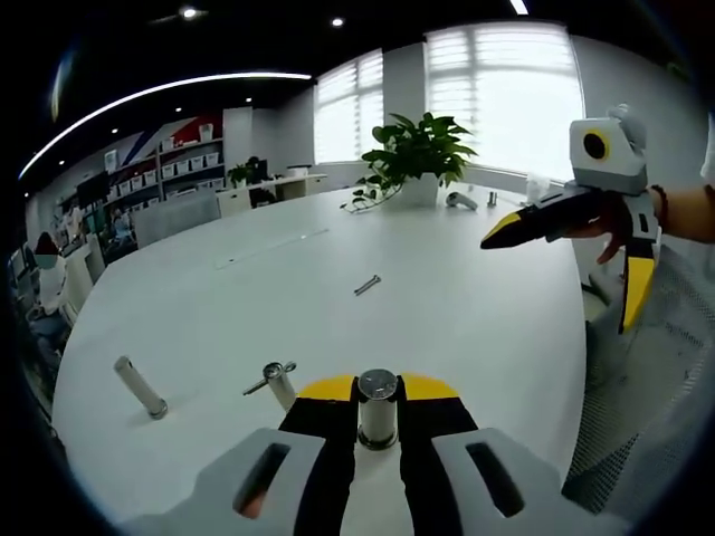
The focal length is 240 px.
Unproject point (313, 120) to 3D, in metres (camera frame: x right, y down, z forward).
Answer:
(-1.117, -2.828, 3.624)

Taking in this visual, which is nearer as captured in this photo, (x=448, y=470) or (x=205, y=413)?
(x=448, y=470)

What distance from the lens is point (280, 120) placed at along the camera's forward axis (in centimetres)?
429.9

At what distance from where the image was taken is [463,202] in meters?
0.830

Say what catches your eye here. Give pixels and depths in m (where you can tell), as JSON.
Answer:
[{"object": "loose cotter pin", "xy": [366, 286], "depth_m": 0.329}, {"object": "bare pin", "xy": [139, 385]}]

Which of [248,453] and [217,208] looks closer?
[248,453]

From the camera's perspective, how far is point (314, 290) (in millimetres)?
324

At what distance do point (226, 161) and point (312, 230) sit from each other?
4.936m

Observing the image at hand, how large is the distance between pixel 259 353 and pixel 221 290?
177mm

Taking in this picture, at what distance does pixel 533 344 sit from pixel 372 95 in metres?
3.570

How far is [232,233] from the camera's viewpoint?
61.2 cm

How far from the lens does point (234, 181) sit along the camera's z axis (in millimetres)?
2687

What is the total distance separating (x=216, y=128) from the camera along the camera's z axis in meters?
3.494

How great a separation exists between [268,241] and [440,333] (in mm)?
451

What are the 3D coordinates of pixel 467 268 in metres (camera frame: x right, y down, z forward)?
(0.158, -0.007, 0.378)

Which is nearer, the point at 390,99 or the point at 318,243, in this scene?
the point at 318,243

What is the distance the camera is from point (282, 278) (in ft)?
1.179

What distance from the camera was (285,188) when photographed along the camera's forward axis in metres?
3.438
